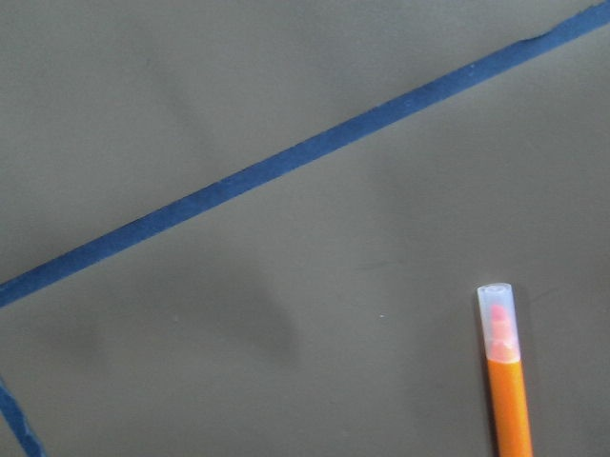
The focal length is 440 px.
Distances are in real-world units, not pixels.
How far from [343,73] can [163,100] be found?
0.083 metres

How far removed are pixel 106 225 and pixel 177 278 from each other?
0.041m

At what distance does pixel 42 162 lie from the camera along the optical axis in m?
0.201

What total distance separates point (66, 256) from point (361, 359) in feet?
0.492

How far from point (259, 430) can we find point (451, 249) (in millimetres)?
132

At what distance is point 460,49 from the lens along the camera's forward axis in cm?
20.5

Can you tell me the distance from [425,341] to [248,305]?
9.0cm

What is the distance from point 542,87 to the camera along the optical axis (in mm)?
209

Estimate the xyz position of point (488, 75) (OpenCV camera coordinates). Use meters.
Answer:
(0.086, -0.073, 0.207)

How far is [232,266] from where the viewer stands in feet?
0.696

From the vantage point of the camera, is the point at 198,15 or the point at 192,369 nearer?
the point at 198,15

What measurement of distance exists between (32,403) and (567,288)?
0.889ft

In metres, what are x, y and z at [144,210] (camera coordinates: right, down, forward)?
(-0.075, -0.009, 0.206)

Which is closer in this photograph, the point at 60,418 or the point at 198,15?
the point at 198,15

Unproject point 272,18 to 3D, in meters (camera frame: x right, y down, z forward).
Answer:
(-0.015, -0.095, 0.198)

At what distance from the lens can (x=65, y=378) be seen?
214mm

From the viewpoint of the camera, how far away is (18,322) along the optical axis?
8.23 inches

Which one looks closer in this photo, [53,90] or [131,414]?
[53,90]

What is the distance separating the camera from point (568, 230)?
22.0 cm

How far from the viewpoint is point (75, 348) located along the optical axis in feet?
0.697

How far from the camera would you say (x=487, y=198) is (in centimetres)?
21.5
